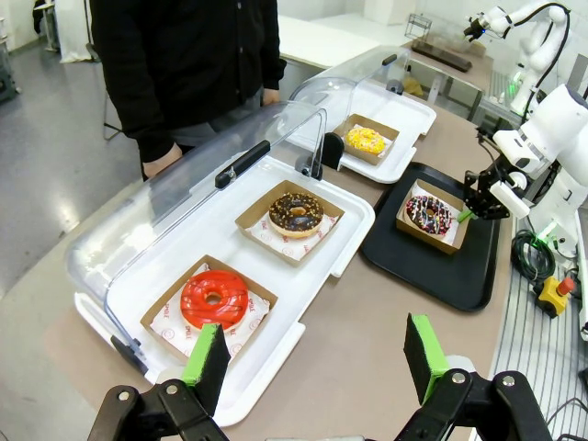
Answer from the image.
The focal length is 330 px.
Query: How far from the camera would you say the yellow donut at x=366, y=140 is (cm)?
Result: I'd say 73.3cm.
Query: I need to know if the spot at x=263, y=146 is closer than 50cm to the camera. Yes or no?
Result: yes
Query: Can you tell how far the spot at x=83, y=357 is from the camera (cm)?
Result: It's about 38.1cm away.
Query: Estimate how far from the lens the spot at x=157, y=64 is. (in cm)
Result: Depth: 54.7cm.
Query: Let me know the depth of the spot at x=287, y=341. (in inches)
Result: Maybe 16.4in.
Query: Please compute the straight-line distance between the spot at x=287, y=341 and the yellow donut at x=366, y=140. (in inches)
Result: 19.7in
